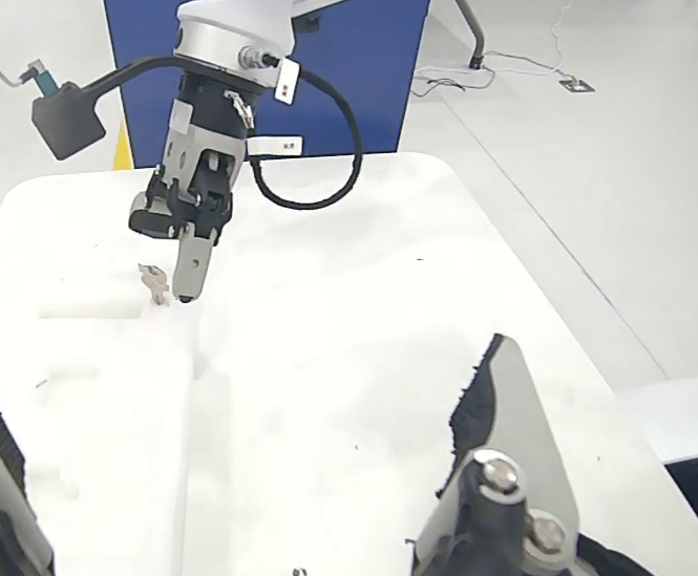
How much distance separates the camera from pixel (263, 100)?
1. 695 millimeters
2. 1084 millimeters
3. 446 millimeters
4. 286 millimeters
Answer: 1.
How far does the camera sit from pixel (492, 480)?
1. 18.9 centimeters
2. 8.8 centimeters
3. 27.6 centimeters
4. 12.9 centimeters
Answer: 2.
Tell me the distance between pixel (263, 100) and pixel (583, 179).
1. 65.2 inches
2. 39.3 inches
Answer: 1.
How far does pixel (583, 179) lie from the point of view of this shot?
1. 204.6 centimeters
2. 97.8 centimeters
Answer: 1.
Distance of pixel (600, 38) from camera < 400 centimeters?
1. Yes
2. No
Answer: 1.
